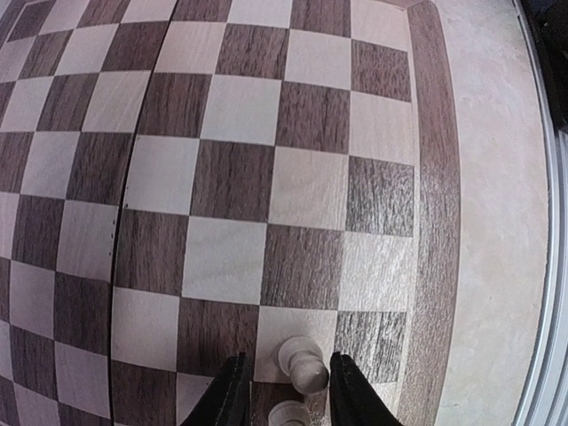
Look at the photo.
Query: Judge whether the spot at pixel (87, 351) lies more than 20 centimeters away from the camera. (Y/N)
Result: N
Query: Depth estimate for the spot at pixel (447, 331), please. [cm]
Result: 11.8 centimeters
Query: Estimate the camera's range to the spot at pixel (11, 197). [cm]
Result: 10.8 centimeters
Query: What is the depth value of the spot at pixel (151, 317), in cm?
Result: 10.7 centimeters
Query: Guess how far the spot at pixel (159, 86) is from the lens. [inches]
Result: 4.7 inches
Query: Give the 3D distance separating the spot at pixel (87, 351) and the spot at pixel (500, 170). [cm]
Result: 23.5 centimeters
